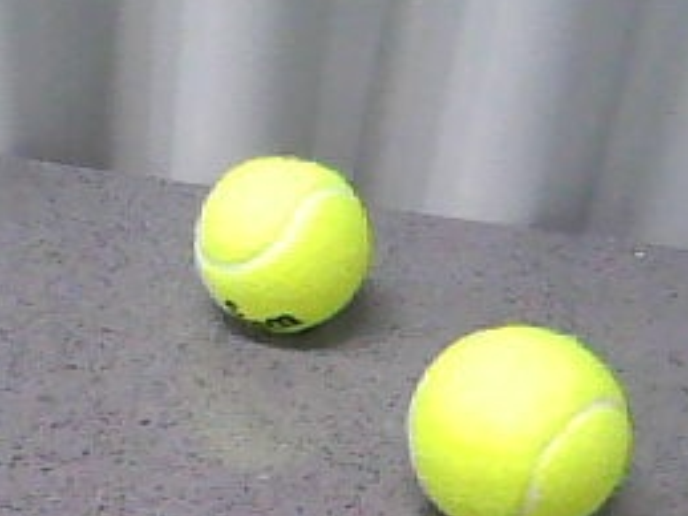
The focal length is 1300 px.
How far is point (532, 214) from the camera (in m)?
0.63
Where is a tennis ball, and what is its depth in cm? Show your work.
Pixel: (519, 416)
Endpoints: (410, 433), (630, 433)
Size in pixels = 630 - 410 = 220 px
Real size: about 6.5 cm
Depth = focal length * real size / size in pixels = 1300 * 6.5 / 220 = 38.4 cm
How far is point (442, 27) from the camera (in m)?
0.60
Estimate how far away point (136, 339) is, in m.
0.50
